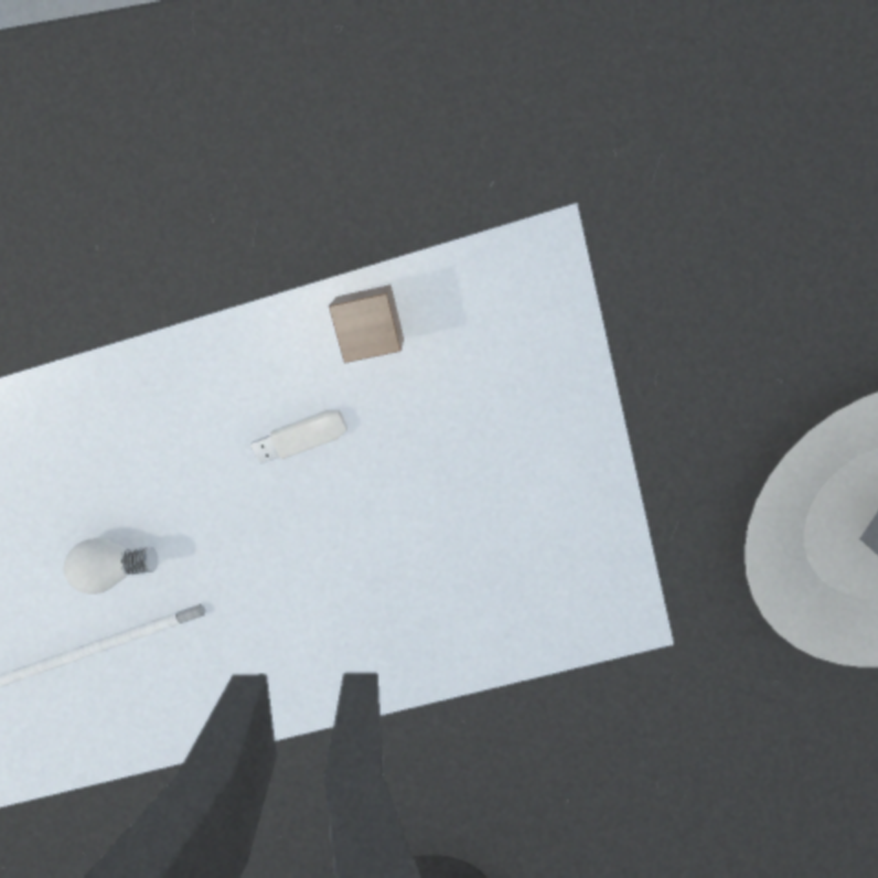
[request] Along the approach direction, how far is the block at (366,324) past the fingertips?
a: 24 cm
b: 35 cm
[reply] a
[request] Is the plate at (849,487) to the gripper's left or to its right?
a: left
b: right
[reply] b
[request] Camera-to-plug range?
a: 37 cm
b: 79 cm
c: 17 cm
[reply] a
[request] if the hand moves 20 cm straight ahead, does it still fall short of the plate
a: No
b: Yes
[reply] b
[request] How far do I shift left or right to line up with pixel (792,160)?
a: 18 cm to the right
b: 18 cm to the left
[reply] a
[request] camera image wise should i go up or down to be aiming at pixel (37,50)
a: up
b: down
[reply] a
